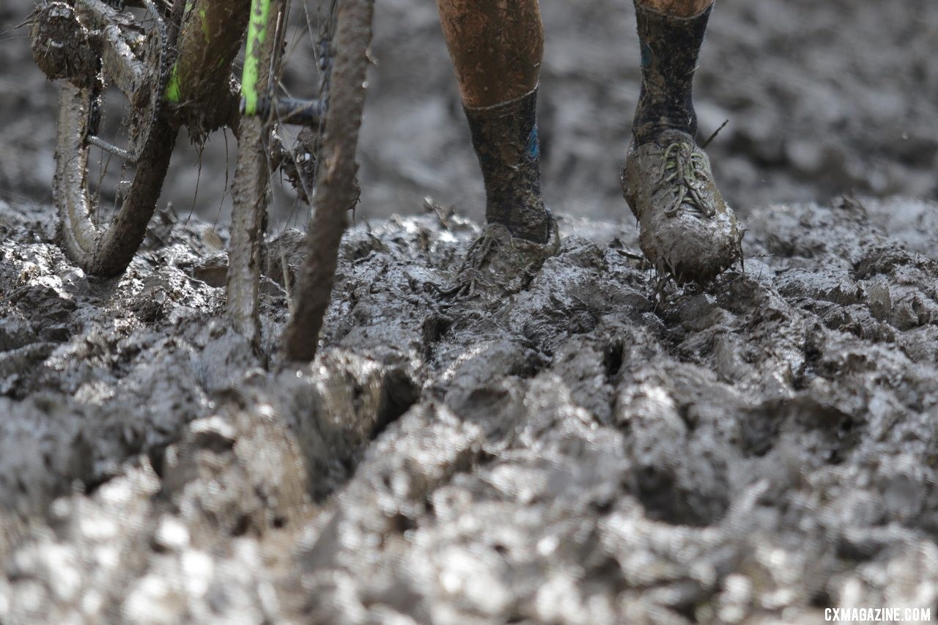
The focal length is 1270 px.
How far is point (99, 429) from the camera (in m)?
1.049
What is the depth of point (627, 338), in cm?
126.8
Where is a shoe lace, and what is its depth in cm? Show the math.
Location: (686, 178)
Edge pixels: (676, 142), (697, 211)
Size in pixels = sqrt((697 - 676)**2 + (211 - 142)**2) = 72 px
True size ~ 8.2 cm
Depth = focal length * true size / size in pixels = 1270 * 8.2 / 72 = 144.6 cm
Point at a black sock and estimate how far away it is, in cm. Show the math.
Location: (510, 166)
Edge pixels: (499, 104), (525, 237)
Size in pixels = sqrt((525 - 499)**2 + (237 - 104)**2) = 136 px
True size ~ 16.3 cm
Depth = focal length * true size / size in pixels = 1270 * 16.3 / 136 = 152.2 cm
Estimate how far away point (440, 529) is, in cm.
99.1
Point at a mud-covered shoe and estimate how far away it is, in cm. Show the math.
Location: (680, 209)
Edge pixels: (650, 142), (710, 279)
Size in pixels = sqrt((710 - 650)**2 + (279 - 142)**2) = 150 px
True size ~ 16.5 cm
Depth = focal length * true size / size in pixels = 1270 * 16.5 / 150 = 139.7 cm
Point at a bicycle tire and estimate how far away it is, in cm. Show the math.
Location: (77, 199)
Edge pixels: (90, 90), (113, 276)
Size in pixels = sqrt((113 - 90)**2 + (276 - 90)**2) = 187 px
True size ~ 22.7 cm
Depth = focal length * true size / size in pixels = 1270 * 22.7 / 187 = 154.2 cm
